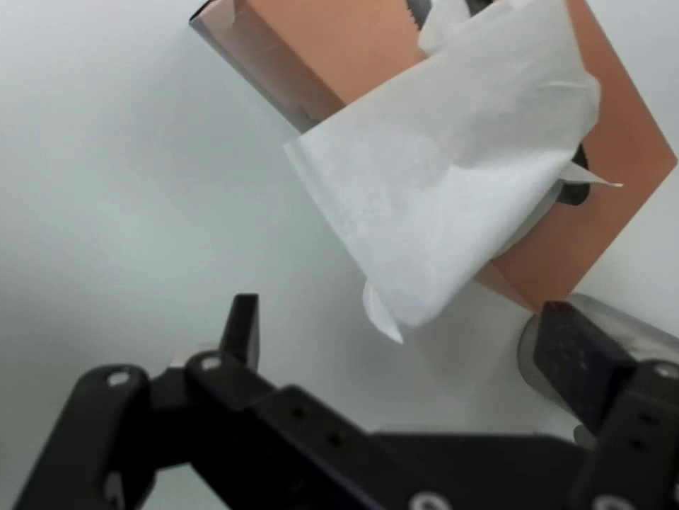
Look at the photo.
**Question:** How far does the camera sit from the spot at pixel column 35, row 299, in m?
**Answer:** 0.301 meters

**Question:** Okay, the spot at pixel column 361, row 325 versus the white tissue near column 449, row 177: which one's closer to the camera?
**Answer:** the white tissue near column 449, row 177

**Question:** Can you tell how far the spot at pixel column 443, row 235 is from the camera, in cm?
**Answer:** 16.7 centimeters

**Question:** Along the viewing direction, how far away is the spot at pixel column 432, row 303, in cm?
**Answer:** 16.4 centimeters

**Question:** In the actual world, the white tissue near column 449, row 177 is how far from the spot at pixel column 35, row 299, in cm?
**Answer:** 25.9 centimeters

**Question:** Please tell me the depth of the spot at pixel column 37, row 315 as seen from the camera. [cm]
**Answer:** 30.3 centimeters

